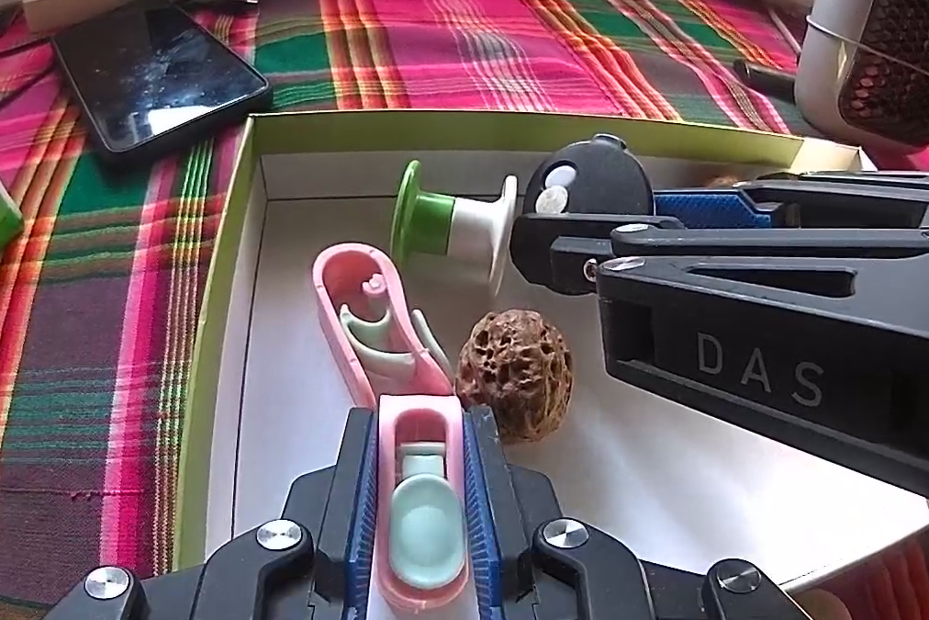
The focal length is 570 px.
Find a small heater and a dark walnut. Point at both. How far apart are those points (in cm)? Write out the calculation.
Small heater: pixel (876, 56), depth ≈ 20.5 cm
Dark walnut: pixel (513, 367), depth ≈ 12.1 cm
Offset across the image ≈ 25.6 cm
Depth offset = 20.5 - 12.1 = 8.4 cm
Straight-line distance = √(offset across the image² + depth offset²) = √(25.6² + 8.4²) = 26.9 cm
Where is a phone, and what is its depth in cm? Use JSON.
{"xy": [151, 77], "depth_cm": 22.4}
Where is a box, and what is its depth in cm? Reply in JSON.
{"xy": [687, 488], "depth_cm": 13.0}
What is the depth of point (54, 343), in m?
0.147
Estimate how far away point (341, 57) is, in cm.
25.3
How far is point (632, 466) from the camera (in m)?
0.134
